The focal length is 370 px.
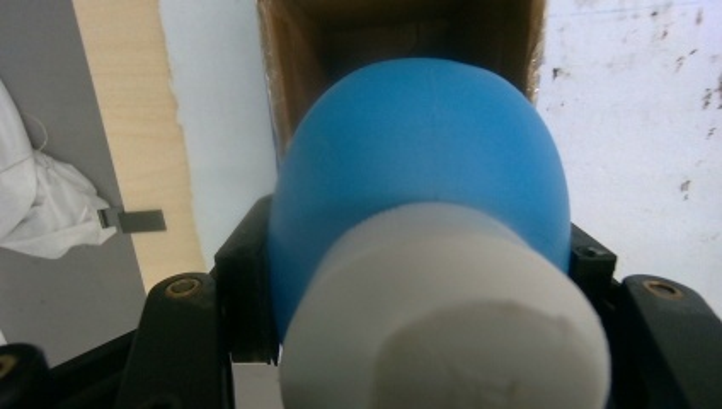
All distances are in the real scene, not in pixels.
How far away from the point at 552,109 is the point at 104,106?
38.5 centimetres

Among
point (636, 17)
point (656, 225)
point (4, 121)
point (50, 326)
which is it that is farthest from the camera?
point (50, 326)

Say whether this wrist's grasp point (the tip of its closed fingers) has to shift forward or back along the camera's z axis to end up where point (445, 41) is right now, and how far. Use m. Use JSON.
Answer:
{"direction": "forward", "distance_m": 0.162}

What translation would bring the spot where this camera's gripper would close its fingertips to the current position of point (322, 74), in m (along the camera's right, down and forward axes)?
(-0.035, -0.094, 0.130)

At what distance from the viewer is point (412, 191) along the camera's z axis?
0.260 feet

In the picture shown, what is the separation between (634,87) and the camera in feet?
0.926

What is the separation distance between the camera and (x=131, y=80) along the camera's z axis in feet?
1.054

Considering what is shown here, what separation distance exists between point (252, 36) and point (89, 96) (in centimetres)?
94.4

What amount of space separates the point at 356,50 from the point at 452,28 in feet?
0.235

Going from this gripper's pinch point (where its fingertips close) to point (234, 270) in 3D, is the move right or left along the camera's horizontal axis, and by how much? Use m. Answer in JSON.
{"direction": "left", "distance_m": 0.041}

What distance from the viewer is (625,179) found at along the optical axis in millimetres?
301

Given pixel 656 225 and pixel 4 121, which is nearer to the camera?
pixel 656 225

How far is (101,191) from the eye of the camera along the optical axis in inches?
41.10

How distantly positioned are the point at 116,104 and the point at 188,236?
134mm

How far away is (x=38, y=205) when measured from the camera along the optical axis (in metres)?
1.010

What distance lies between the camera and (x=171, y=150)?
33.6cm

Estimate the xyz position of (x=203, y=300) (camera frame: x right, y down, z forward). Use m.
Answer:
(-0.034, 0.021, 0.080)

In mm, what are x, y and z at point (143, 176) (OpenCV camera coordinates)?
(-204, -27, 345)

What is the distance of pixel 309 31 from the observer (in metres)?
0.204

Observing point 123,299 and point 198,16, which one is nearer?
point 198,16

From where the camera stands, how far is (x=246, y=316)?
0.092 metres

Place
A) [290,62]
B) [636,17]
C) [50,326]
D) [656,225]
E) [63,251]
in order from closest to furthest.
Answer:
[290,62]
[636,17]
[656,225]
[63,251]
[50,326]

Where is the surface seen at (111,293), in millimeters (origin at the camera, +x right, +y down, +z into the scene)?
(-768, 274, 1128)

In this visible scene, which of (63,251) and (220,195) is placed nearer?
(220,195)

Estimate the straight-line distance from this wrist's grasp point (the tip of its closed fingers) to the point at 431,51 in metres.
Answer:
0.212

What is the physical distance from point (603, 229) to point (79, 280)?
4.439 ft

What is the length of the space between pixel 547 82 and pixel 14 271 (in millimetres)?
1489
